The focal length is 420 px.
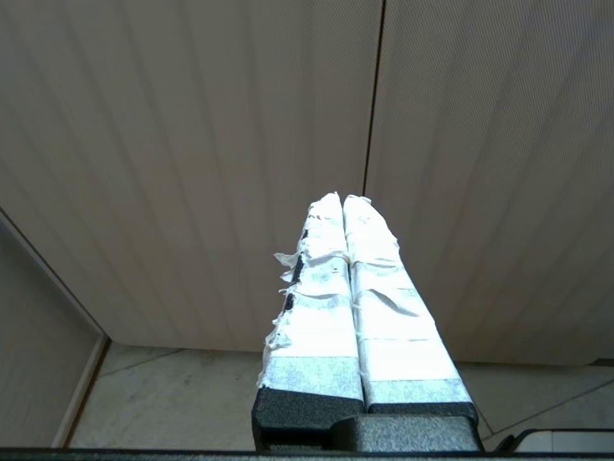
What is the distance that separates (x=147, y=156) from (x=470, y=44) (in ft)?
0.996

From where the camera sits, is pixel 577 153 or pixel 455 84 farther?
pixel 577 153

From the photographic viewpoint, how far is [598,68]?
1.039ft

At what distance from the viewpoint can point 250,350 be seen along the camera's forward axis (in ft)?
2.469

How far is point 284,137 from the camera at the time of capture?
15.13 inches

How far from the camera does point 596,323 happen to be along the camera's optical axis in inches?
23.77

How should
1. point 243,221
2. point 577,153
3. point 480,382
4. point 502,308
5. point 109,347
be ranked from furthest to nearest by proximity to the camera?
1. point 109,347
2. point 480,382
3. point 502,308
4. point 243,221
5. point 577,153

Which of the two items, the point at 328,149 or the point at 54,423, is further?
the point at 54,423

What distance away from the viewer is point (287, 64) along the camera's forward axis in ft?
1.082

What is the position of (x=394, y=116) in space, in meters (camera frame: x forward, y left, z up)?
(0.359, -0.075, 0.098)

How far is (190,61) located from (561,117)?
309mm

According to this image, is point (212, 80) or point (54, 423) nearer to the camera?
point (212, 80)

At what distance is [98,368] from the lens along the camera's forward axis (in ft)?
2.579

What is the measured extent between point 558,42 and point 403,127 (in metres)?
0.126

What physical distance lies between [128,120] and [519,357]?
0.695 metres

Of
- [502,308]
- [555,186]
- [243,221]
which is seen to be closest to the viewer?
[555,186]

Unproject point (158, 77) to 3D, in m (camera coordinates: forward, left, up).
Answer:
(0.347, 0.123, 0.126)

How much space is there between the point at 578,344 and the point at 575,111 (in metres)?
0.467

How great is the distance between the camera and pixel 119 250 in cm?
54.0

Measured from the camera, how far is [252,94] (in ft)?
1.154

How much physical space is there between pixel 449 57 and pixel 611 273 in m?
0.378

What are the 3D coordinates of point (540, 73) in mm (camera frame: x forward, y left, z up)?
(322, -180, 121)

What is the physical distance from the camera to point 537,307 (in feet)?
1.904
